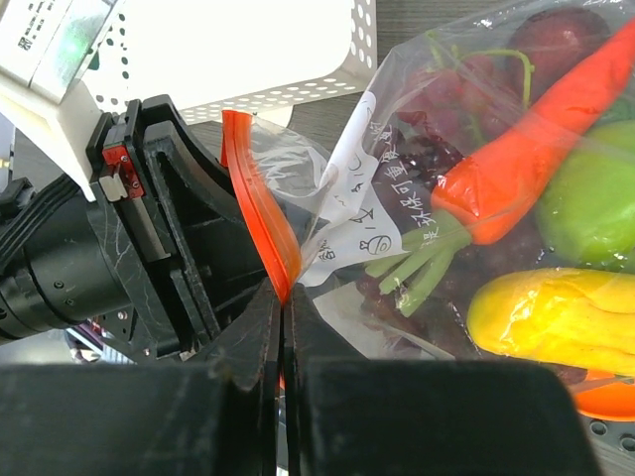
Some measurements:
(1) closer to camera: point x=38, y=353 or point x=100, y=237?
Solution: point x=100, y=237
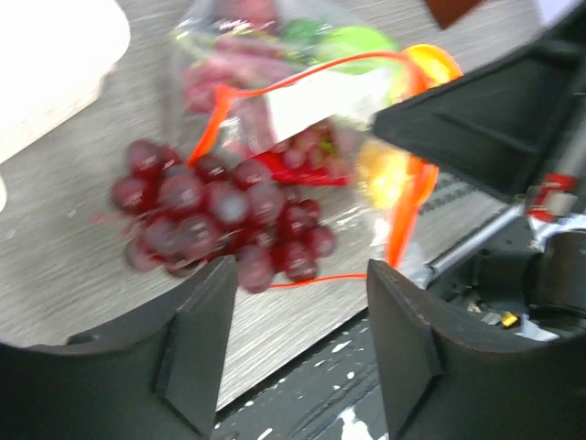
(2) closer to camera: point x=73, y=243 or point x=102, y=49?
Solution: point x=102, y=49
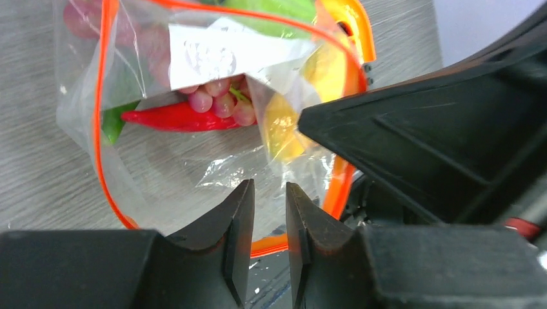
(3) closer to camera: point x=402, y=29 or point x=364, y=108?
Solution: point x=364, y=108
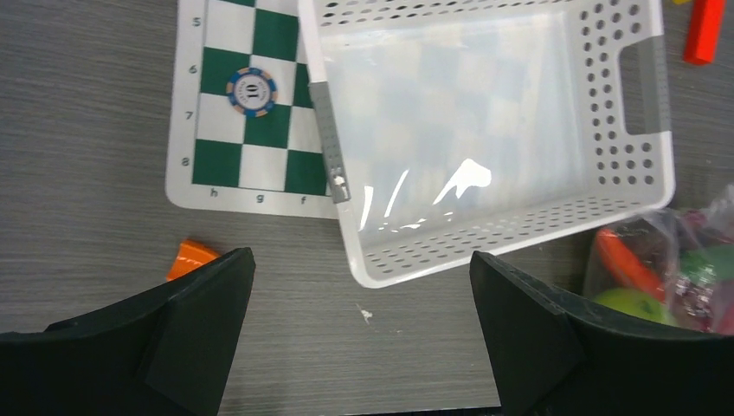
(4) closer to camera: point x=258, y=242 or point x=466, y=388?
Solution: point x=258, y=242
